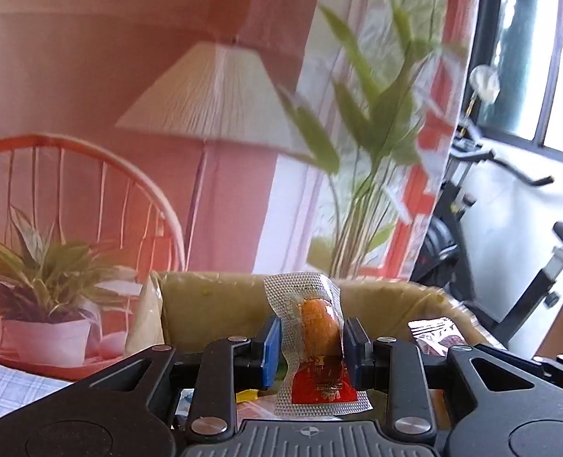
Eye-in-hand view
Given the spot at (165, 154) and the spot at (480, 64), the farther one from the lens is the spot at (480, 64).
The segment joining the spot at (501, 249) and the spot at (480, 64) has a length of 108 cm.
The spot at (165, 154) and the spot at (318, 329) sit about 33 cm from each other.
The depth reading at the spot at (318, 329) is 14 cm.
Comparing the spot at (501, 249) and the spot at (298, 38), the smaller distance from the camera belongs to the spot at (298, 38).
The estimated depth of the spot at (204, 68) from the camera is 37 cm.
